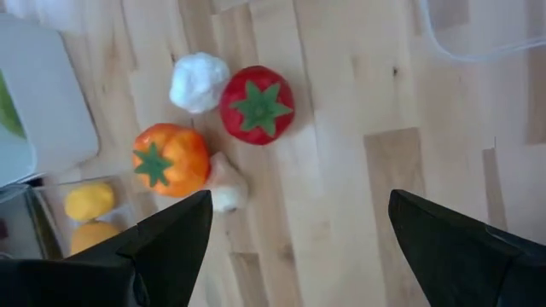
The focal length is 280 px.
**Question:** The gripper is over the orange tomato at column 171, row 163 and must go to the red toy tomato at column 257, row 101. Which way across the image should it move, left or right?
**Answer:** Right.

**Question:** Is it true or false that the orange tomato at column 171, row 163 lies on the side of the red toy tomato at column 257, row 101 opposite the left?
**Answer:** False.

